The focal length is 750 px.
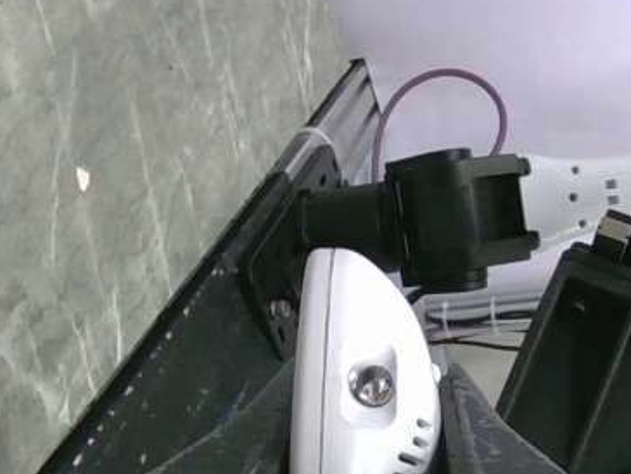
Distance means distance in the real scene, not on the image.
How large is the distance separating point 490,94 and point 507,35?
5.9 cm

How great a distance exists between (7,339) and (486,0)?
1.808ft

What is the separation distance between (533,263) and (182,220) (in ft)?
1.669

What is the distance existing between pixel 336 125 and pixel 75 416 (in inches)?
15.39

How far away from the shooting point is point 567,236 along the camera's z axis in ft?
1.517

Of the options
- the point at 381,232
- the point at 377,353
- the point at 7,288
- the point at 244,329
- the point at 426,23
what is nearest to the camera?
the point at 377,353

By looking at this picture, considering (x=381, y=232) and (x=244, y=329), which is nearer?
(x=244, y=329)

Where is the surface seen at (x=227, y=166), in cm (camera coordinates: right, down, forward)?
(-4.9, -4.0, 44.8)

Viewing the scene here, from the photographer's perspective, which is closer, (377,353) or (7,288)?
(377,353)

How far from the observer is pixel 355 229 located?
48.4 centimetres

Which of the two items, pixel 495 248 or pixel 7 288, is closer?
pixel 7 288

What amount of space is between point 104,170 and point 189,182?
0.234ft

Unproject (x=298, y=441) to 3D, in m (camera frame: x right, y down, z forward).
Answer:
(-0.002, 0.027, 0.098)

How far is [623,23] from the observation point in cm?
66.3

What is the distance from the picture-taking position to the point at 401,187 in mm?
466

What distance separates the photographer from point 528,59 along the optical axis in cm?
70.1

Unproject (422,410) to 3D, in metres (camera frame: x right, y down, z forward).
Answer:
(0.015, 0.024, 0.102)

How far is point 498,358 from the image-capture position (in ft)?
3.032

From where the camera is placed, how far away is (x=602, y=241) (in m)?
0.198

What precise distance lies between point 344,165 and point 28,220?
14.94 inches

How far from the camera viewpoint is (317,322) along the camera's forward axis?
107 millimetres

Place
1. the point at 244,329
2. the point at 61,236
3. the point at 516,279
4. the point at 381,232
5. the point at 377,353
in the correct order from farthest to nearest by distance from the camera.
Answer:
the point at 516,279, the point at 381,232, the point at 244,329, the point at 61,236, the point at 377,353

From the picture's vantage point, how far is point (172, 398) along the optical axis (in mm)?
356
